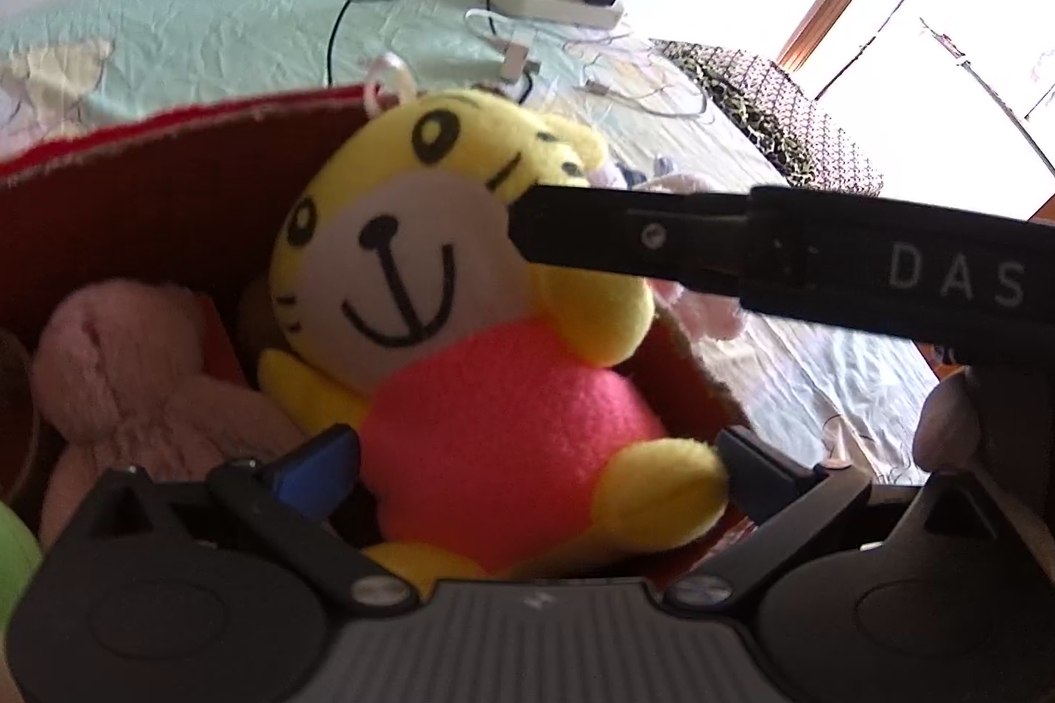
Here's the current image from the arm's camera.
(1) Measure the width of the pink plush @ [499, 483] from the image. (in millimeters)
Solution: 84 mm
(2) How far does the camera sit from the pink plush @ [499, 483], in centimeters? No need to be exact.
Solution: 14 cm
